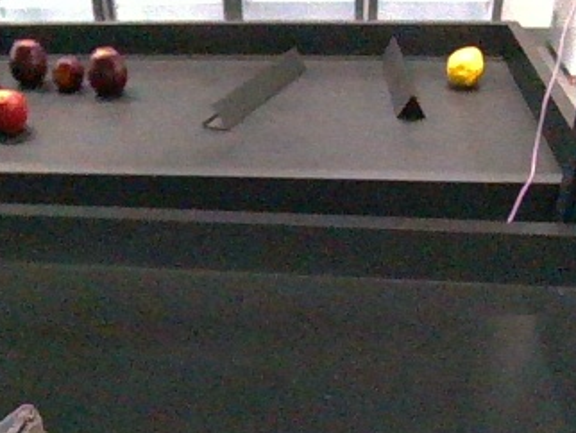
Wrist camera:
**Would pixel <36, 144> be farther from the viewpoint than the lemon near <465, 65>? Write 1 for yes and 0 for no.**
0

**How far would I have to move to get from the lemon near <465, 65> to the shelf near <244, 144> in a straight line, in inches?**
19.6 in

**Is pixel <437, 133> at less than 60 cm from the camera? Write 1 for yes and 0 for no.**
0

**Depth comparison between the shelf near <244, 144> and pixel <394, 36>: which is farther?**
Pixel <394, 36>

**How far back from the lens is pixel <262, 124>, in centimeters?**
126.5 cm

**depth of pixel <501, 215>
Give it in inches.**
35.9 in

